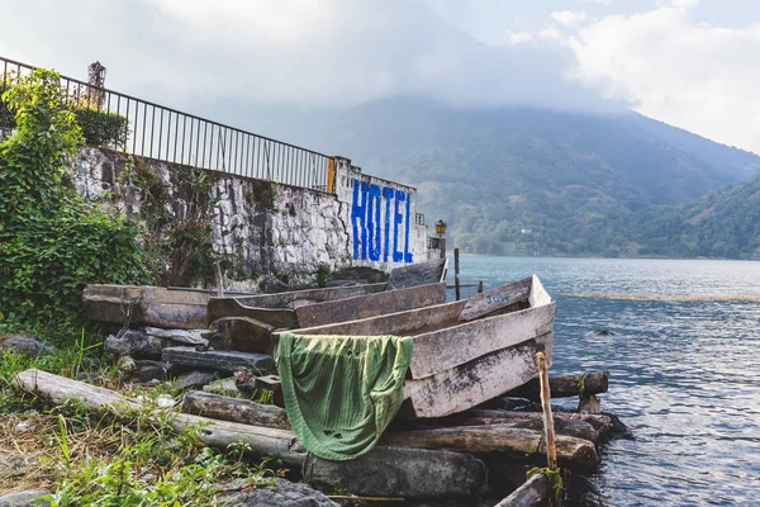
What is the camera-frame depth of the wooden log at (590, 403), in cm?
822.7
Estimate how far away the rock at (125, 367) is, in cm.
720.9
